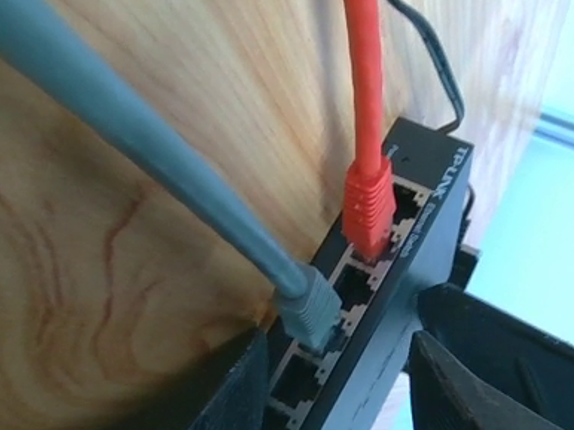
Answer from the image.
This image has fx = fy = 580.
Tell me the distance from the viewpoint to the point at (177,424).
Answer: 8.4 cm
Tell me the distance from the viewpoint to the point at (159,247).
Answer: 9.6 cm
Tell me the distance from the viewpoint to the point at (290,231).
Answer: 14.1 cm
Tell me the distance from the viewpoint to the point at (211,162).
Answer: 9.9 cm
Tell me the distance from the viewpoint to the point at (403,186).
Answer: 16.7 cm
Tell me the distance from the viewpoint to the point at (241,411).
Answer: 11.3 cm
